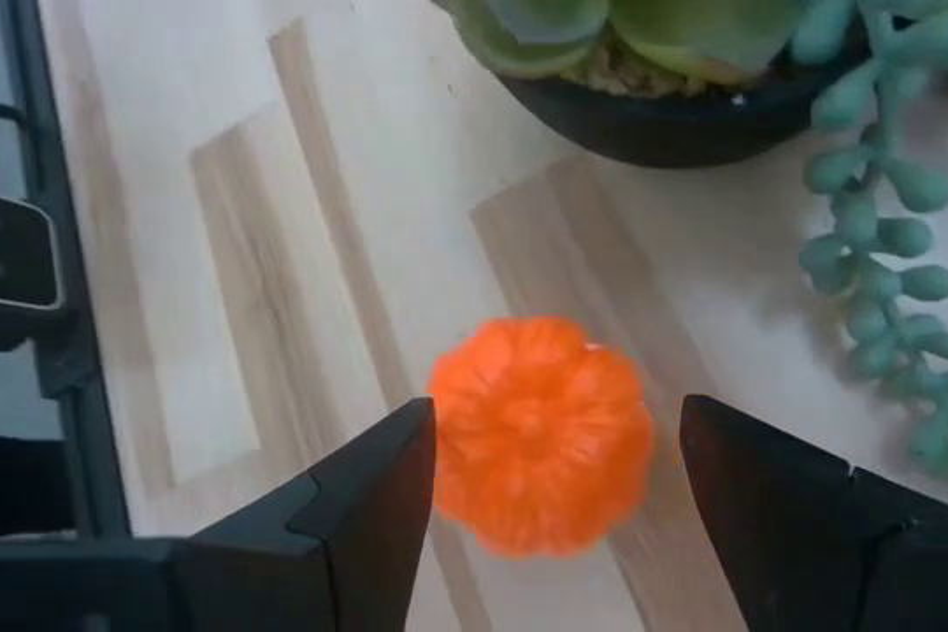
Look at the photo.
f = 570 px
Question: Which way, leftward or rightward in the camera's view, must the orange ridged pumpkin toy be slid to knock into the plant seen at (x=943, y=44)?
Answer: Rightward.

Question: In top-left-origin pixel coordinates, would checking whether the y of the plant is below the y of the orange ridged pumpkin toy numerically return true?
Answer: Yes.

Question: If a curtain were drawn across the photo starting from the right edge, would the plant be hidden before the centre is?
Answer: Yes.

